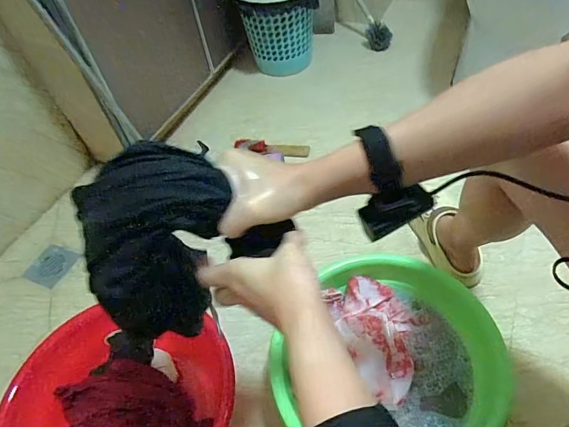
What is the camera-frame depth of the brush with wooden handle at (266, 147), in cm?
110.7
